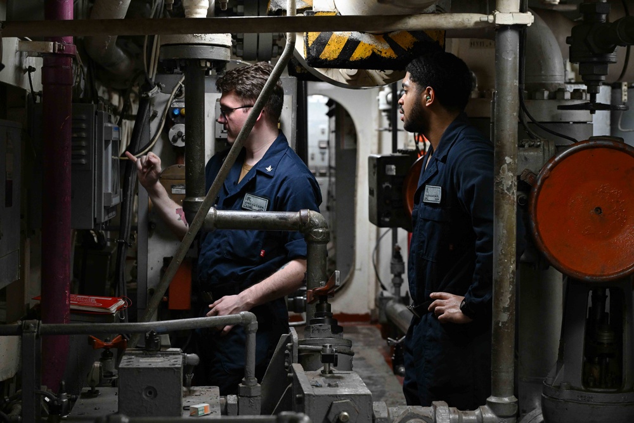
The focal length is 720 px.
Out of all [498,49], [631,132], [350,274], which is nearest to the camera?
[498,49]

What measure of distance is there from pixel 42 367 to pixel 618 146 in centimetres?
189

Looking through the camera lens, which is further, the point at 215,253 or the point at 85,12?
the point at 85,12

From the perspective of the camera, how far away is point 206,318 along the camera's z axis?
5.08ft

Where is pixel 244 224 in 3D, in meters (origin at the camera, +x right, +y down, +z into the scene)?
(-0.20, 0.04, 1.93)

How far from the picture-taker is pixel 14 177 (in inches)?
90.8

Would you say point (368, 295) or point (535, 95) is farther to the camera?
point (368, 295)

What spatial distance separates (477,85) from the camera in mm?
3146

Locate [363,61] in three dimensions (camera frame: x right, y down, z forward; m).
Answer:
(0.15, -0.48, 2.27)

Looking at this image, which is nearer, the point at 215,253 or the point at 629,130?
the point at 215,253

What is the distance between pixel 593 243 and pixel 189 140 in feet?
3.47

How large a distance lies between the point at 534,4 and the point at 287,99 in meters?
1.07

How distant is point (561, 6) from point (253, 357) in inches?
87.1

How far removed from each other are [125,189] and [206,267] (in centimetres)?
96

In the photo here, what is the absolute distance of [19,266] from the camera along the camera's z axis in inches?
96.1

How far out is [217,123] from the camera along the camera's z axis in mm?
3139

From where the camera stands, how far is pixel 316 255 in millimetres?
1980

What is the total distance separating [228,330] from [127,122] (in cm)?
241

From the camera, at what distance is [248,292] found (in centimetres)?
241

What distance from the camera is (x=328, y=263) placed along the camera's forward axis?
650cm

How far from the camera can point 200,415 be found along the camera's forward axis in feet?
4.79

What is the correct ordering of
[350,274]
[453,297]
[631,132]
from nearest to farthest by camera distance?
1. [453,297]
2. [631,132]
3. [350,274]

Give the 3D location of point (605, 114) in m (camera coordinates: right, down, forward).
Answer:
(1.71, -0.58, 4.25)
